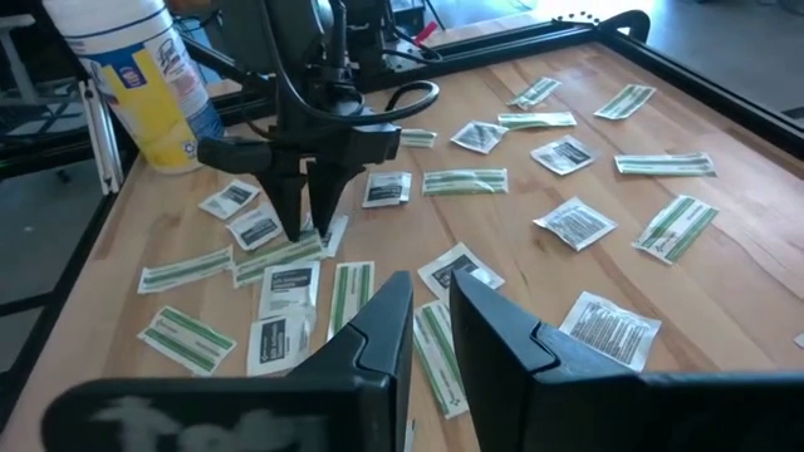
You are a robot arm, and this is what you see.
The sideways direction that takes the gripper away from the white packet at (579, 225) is left.
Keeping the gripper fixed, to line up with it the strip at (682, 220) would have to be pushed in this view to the left.
